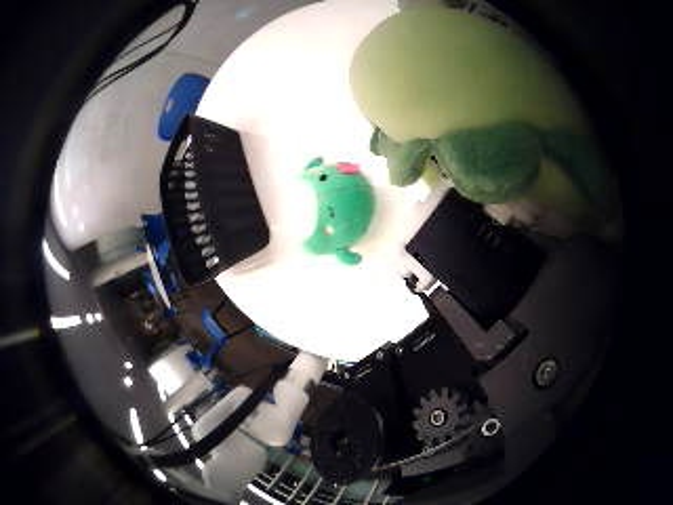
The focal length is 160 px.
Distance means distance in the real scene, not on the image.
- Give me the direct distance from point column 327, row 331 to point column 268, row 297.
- about 18.0 centimetres
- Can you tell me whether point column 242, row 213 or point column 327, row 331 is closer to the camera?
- point column 242, row 213
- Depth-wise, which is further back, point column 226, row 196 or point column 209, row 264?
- point column 209, row 264
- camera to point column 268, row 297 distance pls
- about 40.0 centimetres
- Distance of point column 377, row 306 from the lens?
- about 28.6 centimetres
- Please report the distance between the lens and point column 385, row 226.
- about 24.2 centimetres
